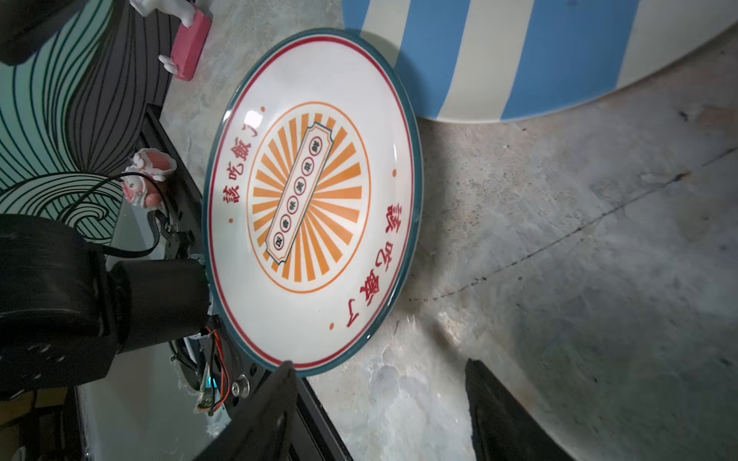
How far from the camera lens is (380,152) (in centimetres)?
14.2

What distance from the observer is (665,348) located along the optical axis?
0.088 meters

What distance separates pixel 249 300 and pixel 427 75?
0.184 meters

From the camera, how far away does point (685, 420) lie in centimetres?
8.5

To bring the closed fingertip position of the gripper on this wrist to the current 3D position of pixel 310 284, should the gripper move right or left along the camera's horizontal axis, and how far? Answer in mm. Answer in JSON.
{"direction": "left", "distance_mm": 45}

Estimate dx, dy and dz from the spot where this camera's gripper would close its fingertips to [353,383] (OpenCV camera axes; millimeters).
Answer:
(-15, 38, 63)

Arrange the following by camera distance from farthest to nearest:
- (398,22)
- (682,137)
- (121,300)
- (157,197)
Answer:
(157,197) → (121,300) → (398,22) → (682,137)

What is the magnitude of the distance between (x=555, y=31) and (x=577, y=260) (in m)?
0.087

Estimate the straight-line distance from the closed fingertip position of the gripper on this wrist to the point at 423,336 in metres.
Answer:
0.047

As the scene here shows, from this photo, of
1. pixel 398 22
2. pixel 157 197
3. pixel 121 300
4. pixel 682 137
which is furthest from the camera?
pixel 157 197

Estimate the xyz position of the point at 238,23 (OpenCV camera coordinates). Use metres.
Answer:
(-0.138, -0.186, 0.252)

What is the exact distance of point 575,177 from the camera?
0.103 meters

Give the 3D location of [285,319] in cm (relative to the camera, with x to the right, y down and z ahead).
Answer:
(-6.4, 5.9, 17.6)

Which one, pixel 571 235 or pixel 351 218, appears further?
pixel 351 218

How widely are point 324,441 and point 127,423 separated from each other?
0.386 m

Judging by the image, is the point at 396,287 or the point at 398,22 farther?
the point at 398,22

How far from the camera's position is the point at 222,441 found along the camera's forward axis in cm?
6.0

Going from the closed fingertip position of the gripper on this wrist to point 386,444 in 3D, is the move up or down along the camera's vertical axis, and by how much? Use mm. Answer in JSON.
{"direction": "down", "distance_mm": 62}

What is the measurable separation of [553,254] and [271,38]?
25.7 cm

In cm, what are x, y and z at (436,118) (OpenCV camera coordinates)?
(2.7, -4.8, 12.3)

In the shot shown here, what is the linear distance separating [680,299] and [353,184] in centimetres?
14.4

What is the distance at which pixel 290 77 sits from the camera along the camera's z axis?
179 millimetres

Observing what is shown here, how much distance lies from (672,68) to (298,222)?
189mm

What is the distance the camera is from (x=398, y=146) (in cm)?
12.7

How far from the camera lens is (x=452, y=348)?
0.126 metres

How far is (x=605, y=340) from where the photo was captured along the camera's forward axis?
0.316ft

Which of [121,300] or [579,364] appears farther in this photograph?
[121,300]
